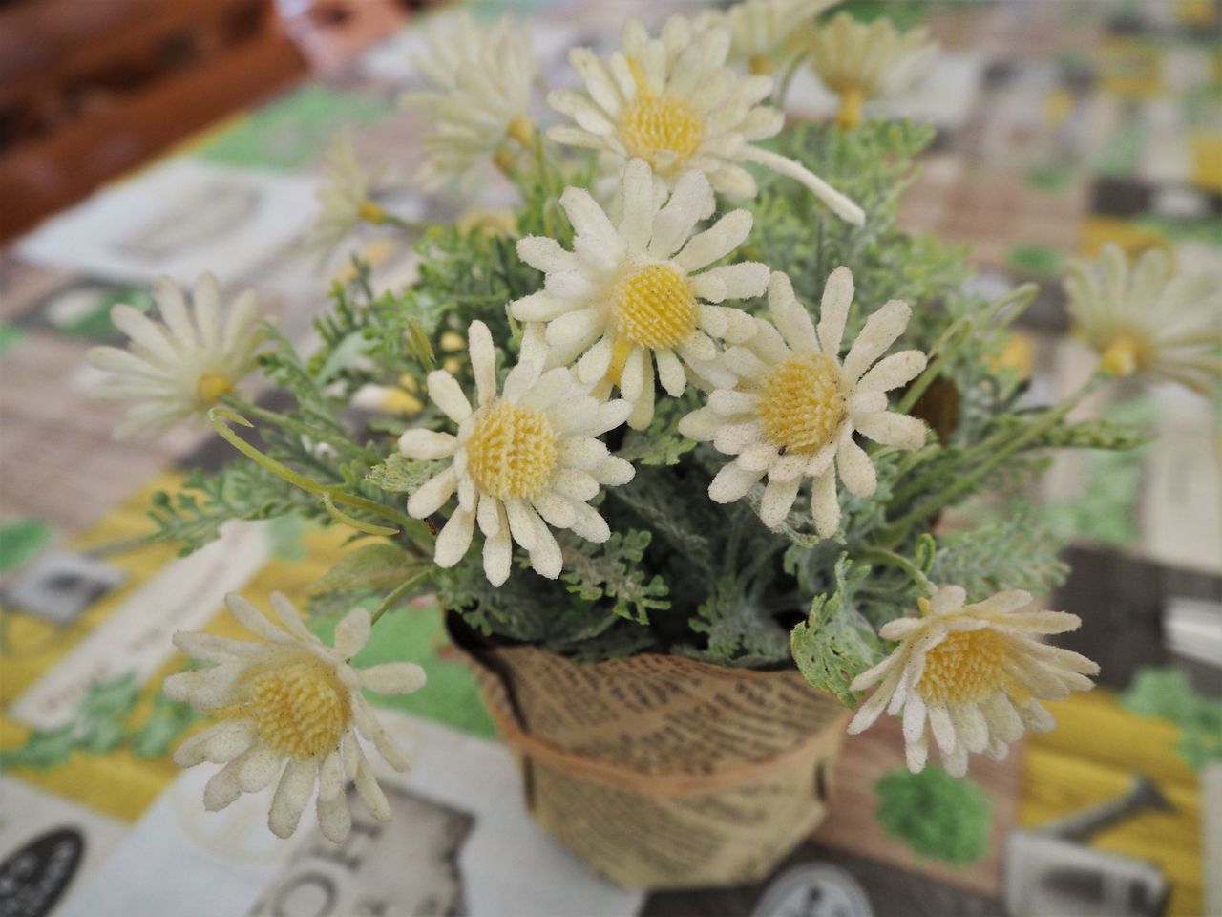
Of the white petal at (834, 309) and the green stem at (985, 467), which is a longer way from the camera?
the green stem
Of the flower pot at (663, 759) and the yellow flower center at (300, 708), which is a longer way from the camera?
the flower pot
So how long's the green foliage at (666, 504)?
~22.8 cm
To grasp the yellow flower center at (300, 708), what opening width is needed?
~2.0 cm
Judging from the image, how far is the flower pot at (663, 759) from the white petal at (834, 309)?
~13.6 cm
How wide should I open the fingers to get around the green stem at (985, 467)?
~0.3 cm
